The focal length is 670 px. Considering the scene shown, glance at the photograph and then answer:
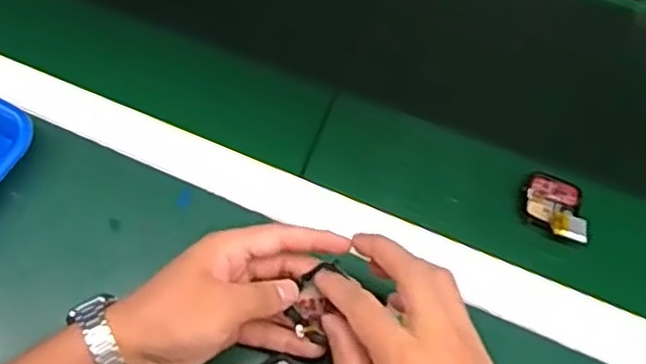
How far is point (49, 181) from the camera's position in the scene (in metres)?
0.480

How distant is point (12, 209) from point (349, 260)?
245 millimetres

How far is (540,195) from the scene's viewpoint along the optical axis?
1.793 ft

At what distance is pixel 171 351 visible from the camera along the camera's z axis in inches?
15.41

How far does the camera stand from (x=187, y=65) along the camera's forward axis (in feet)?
2.586

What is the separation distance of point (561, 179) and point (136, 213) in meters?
0.319

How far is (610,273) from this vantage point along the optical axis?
52.9 cm

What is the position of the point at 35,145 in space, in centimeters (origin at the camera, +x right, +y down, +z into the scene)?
(-22.1, -2.6, 48.1)

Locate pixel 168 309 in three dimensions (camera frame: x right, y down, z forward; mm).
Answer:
(-90, 73, 386)

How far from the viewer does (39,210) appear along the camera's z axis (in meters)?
0.473

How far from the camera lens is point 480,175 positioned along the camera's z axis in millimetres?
539

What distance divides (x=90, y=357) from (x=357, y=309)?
153 mm

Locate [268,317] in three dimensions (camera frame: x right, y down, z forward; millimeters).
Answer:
(-38, 84, 440)

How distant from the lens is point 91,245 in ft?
1.575

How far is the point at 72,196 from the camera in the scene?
1.586 ft
